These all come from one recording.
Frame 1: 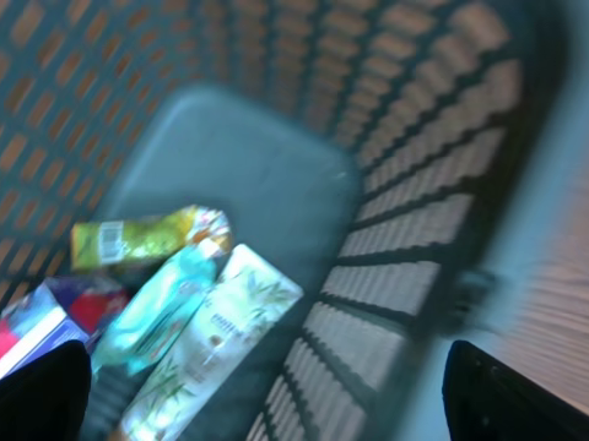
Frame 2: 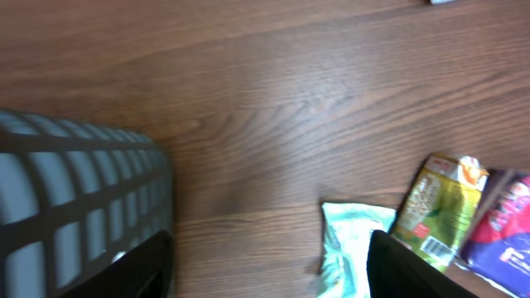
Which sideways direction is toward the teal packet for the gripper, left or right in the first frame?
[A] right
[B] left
B
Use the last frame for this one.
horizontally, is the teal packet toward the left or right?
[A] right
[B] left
A
